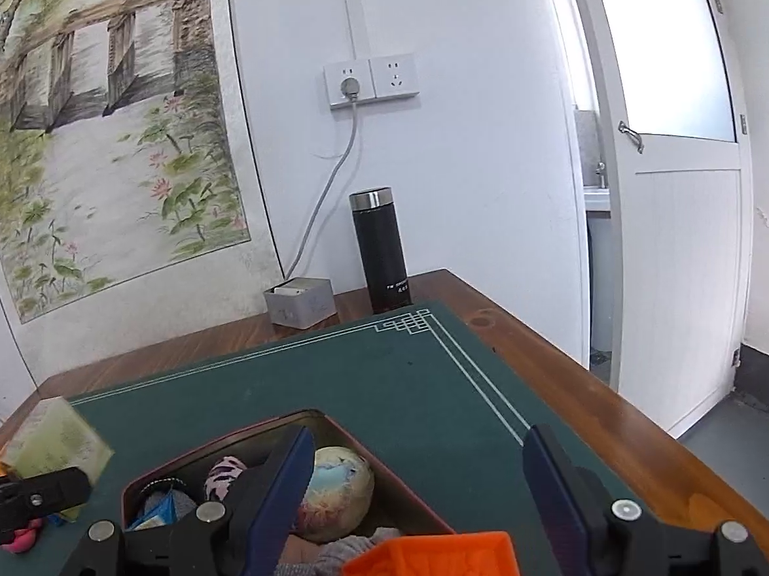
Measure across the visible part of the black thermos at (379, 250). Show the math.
True size ≈ 6.8 cm
Opposite edges: (360, 254), (401, 246)
Size in the image = √((401 − 360)² + (254 − 246)²) = 42 px
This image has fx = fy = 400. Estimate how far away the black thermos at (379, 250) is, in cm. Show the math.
Depth = focal length × true size / size in the image = 400 × 6.8 / 42 = 64.8 cm
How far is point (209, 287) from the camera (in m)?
0.716
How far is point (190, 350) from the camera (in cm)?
63.7
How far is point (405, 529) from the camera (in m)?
0.226
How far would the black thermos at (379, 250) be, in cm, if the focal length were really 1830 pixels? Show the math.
Depth = focal length × true size / size in the image = 1830 × 6.8 / 42 = 296.3 cm
